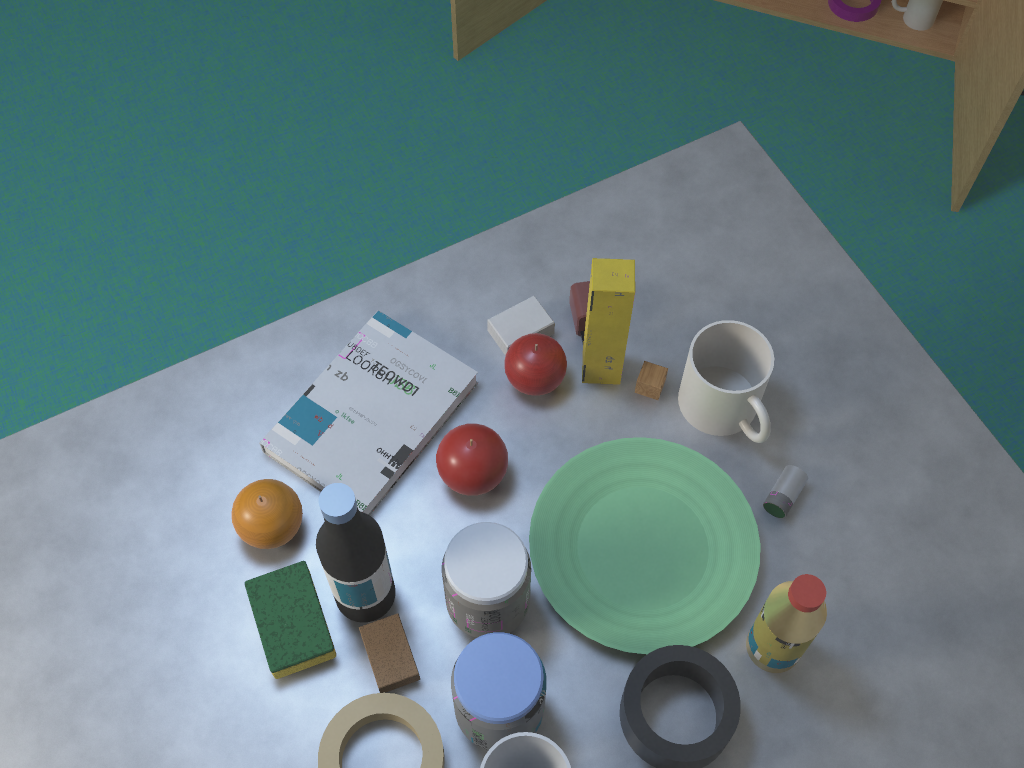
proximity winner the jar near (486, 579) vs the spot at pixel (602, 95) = jar near (486, 579)
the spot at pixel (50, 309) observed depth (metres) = 2.28
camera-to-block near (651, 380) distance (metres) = 1.30
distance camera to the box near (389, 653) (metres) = 1.16
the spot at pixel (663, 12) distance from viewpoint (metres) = 2.65
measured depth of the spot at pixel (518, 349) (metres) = 1.29
